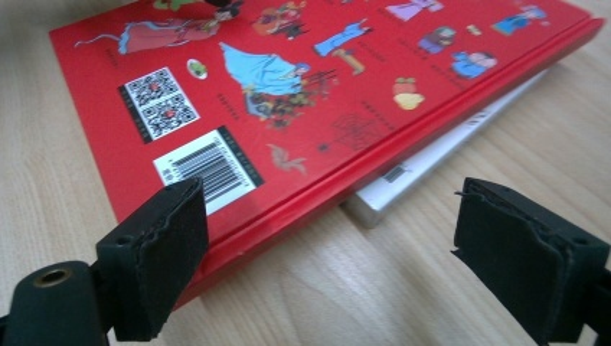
**Judge whether the barcode at (209, 166) lies more than 10 inches away from the camera.**
No

**How far away from the viewer does the point at (585, 98) sit? (Unit: inches) Roughly is fine. Use a full sentence.**
Looking through the camera, the point at (585, 98) is about 7 inches away.

**Which is farther away in this picture, the point at (175, 265) or the point at (444, 312)? Use a full sentence.**
As for the point at (175, 265) and the point at (444, 312), the farther away is the point at (444, 312).

**The point at (585, 98) from the point at (444, 312), distance? (Unit: inches) Roughly is fine. Use a full sentence.**
Measured in 3D, the distance from the point at (585, 98) to the point at (444, 312) is 6 inches.

**Which lies at the greater depth: the point at (567, 90) or the point at (404, 169)? Use a full sentence.**
Between the point at (404, 169) and the point at (567, 90), the one that lies farther from the camera is the point at (567, 90).

**Are the camera and the point at (362, 62) separated by more than 10 inches?**
No

**Calculate the distance from the point at (362, 62) to the barcode at (209, 166). (Unit: inches) Roughly is fine. Use a full sentence.**
A string stretched from the point at (362, 62) to the barcode at (209, 166) would measure 4 inches.

